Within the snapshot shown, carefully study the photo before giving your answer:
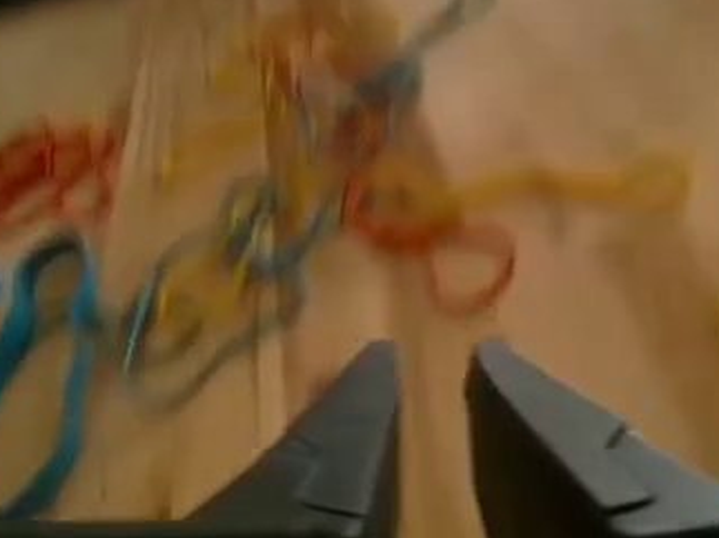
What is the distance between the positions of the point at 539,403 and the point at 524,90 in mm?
318

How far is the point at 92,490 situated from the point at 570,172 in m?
0.234

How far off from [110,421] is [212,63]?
279 millimetres

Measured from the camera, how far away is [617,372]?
24.5cm

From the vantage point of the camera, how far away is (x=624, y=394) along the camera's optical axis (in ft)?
0.781

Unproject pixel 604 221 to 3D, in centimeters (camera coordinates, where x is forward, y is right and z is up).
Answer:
(29.4, 10.1, 2.0)

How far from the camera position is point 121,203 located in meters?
0.389

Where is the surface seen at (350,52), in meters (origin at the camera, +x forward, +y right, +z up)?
(0.445, -0.005, 0.135)

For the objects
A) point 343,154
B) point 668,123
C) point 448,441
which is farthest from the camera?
point 343,154

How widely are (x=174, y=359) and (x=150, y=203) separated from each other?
0.377 feet

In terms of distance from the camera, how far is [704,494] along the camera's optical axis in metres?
0.062

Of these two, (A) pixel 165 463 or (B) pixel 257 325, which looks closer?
(A) pixel 165 463

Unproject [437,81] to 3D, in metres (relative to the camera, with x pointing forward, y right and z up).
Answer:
(0.398, 0.044, 0.105)

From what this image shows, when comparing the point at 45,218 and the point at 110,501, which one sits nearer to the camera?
the point at 110,501

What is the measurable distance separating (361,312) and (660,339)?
0.369 ft

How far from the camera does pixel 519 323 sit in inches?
10.59

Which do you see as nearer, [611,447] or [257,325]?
[611,447]

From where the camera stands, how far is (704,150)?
308mm

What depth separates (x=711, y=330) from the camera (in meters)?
0.247

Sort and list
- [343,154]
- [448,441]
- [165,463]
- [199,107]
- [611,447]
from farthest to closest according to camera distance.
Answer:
1. [199,107]
2. [343,154]
3. [165,463]
4. [448,441]
5. [611,447]

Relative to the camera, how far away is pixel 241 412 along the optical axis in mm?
273

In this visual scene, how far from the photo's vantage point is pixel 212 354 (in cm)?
29.6

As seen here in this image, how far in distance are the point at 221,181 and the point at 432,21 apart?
0.177 meters
